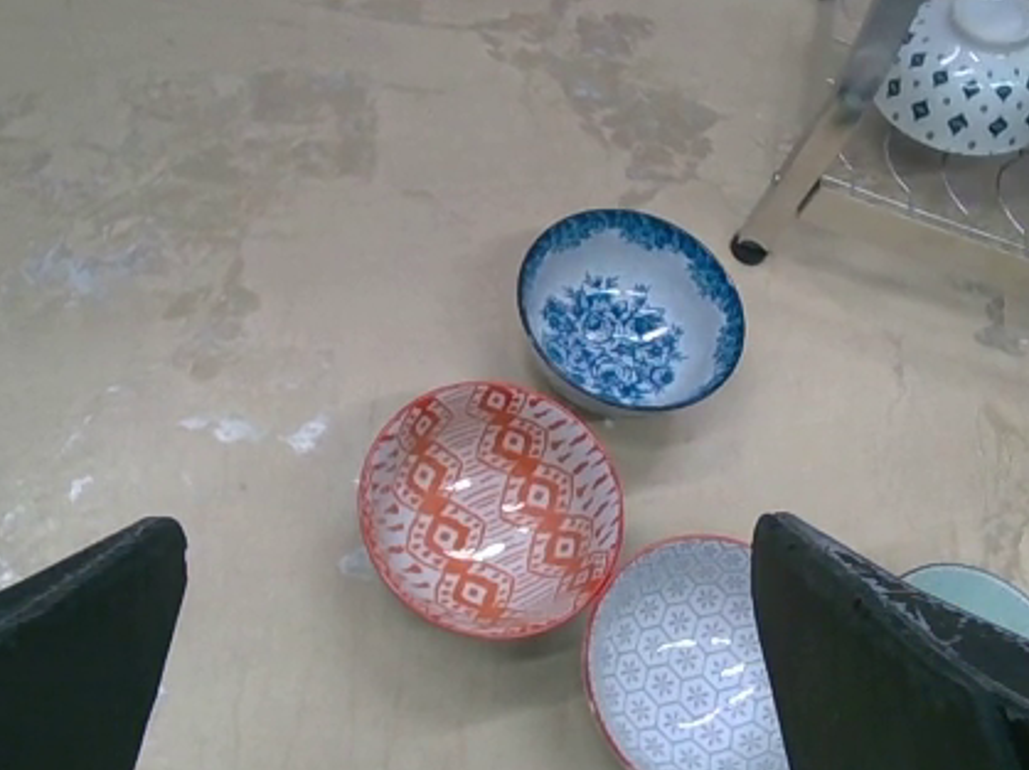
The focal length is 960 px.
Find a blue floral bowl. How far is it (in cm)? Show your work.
Position in the image: (631, 311)
Opposite edges: (520, 311), (742, 311)
Span in the image = 742 - 520 = 222 px
Real span ≈ 11.5 cm
Depth = focal length × real span / span in the image = 960 × 11.5 / 222 = 49.7 cm
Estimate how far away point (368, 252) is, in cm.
53.1
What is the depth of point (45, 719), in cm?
10.7
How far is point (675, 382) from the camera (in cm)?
50.9
